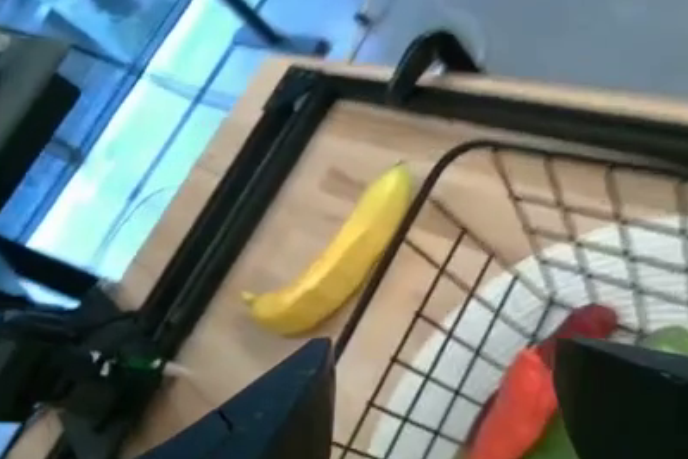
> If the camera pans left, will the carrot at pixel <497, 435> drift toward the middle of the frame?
No.
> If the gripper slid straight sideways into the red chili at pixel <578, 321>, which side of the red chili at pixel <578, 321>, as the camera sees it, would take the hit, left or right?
Left.
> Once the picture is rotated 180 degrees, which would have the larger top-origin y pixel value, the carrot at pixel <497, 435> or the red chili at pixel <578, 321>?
The red chili.
